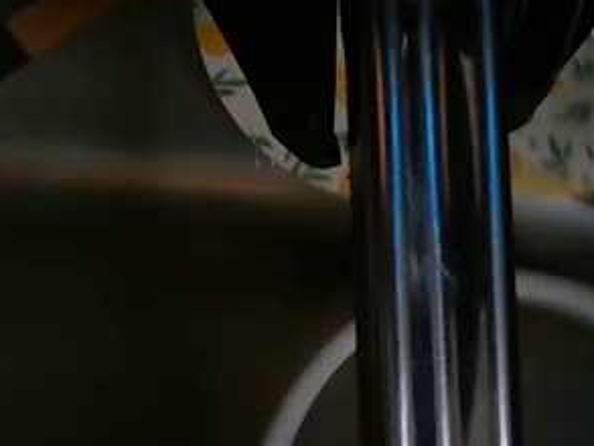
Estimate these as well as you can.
The z-distance from the camera to the spot at pixel column 173, row 73 is 13 in.
The spot at pixel column 501, row 242 and the spot at pixel column 195, row 167 sit about 11 in from each other.
The distance from the camera to the spot at pixel column 501, row 242 is 3 in.
